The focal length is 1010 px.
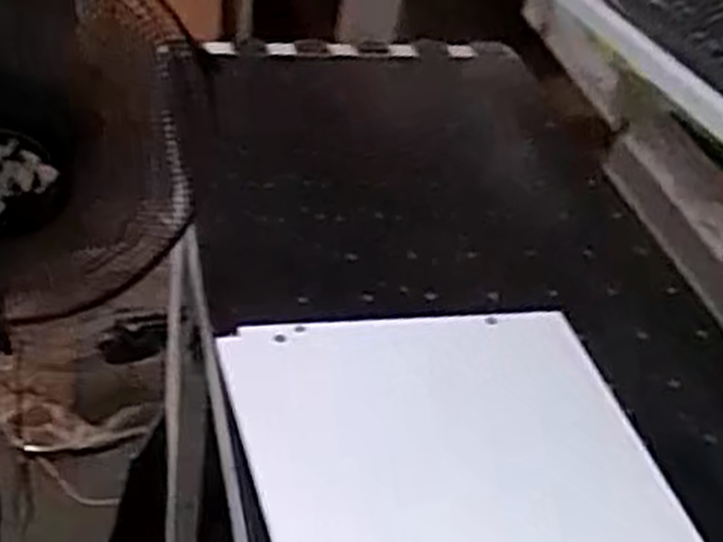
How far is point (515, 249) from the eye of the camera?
127.1 cm

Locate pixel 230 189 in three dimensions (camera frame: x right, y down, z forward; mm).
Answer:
(-172, -106, 1311)

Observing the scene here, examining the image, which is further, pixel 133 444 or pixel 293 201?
pixel 133 444

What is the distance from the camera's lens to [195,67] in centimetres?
106.4

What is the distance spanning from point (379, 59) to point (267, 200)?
0.55m

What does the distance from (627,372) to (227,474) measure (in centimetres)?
46.6

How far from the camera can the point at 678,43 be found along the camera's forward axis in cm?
119.0

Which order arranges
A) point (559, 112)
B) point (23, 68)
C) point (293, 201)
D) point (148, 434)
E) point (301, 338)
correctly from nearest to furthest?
1. point (301, 338)
2. point (23, 68)
3. point (293, 201)
4. point (559, 112)
5. point (148, 434)

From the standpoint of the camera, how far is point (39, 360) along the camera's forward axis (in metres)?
1.96

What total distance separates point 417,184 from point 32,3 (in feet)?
1.77

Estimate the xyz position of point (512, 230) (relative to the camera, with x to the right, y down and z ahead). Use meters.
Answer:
(0.189, -0.051, 1.309)

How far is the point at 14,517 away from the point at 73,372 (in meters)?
0.33

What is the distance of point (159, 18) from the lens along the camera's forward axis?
99.1 centimetres

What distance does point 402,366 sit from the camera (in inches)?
39.47

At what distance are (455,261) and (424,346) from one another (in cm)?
24.3

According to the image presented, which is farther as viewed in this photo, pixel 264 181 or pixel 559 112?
pixel 559 112

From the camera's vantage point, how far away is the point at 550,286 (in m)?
1.25

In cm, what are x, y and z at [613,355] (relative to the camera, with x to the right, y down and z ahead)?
(27.7, 9.5, 115.1)

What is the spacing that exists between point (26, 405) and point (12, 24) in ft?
3.40

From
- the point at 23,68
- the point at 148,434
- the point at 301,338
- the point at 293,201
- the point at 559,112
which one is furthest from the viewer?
the point at 148,434

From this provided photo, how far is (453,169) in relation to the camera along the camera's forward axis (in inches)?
55.87

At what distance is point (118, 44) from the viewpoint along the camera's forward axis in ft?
3.45

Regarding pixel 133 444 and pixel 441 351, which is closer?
pixel 441 351
